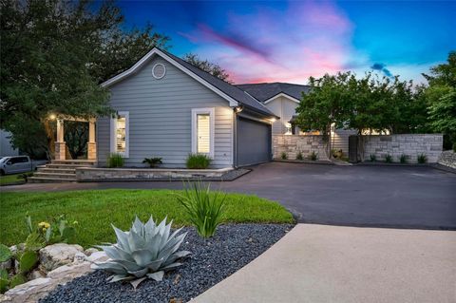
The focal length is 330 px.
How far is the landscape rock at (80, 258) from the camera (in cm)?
388.3
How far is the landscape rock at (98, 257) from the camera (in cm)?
386.4
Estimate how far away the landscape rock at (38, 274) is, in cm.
387.0
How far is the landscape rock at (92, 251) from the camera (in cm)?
425.0
